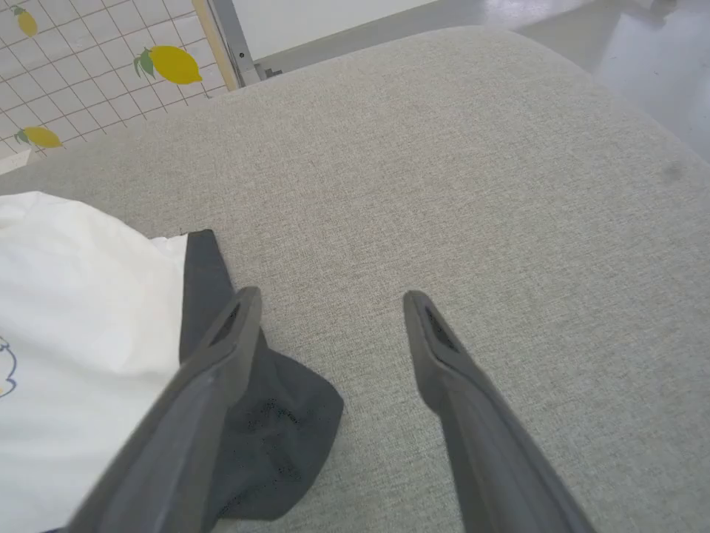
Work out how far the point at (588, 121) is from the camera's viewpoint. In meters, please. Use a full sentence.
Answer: The camera is separated from the point at (588, 121) by 0.277 meters.
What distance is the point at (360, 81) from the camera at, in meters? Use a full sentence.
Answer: The point at (360, 81) has a depth from the camera of 0.319 meters.
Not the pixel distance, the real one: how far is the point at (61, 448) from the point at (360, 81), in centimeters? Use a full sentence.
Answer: Between the point at (61, 448) and the point at (360, 81), the distance is 32.8 centimeters.
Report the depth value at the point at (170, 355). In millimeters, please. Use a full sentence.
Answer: Along the camera's viewing axis, the point at (170, 355) is 178 millimeters out.
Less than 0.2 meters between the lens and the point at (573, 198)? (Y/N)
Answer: N
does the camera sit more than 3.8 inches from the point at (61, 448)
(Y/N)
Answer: Y
